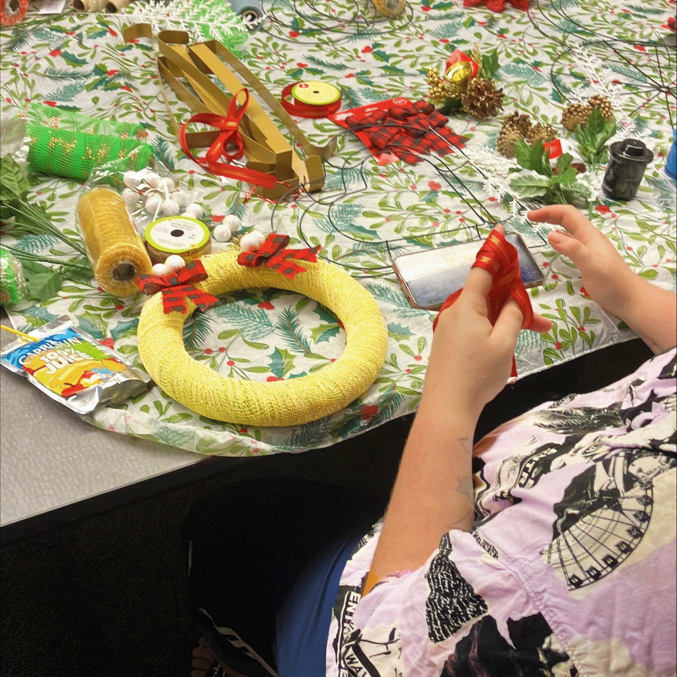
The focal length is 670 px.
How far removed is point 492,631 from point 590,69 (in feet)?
4.82

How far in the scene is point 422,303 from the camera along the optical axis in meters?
1.02

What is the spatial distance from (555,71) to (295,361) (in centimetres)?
113

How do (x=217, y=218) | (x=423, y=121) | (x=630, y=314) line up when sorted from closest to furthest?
1. (x=630, y=314)
2. (x=217, y=218)
3. (x=423, y=121)

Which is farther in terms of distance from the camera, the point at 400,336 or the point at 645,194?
the point at 645,194

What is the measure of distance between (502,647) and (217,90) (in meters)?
1.22

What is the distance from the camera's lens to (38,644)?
4.15ft

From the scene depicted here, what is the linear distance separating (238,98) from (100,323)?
65cm

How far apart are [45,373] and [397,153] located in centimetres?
81

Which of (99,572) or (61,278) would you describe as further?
(99,572)

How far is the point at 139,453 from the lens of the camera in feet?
2.66

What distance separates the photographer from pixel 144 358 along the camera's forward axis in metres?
0.87

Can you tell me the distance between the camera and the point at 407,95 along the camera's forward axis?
1.52 m

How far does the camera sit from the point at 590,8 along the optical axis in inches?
74.4

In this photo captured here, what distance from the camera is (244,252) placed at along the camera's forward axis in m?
1.00

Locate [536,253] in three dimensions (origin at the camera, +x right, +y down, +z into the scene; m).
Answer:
(0.33, -0.14, 1.13)

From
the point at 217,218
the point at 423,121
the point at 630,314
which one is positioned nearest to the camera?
the point at 630,314

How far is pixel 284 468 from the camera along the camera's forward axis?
1483mm

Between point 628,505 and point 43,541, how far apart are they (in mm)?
1264

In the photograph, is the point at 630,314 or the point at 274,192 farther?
the point at 274,192

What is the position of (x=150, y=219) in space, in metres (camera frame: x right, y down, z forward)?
(-0.30, -0.19, 1.07)

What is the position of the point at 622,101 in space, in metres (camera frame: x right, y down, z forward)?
(0.65, -0.54, 1.53)

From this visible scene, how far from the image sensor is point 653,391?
57cm
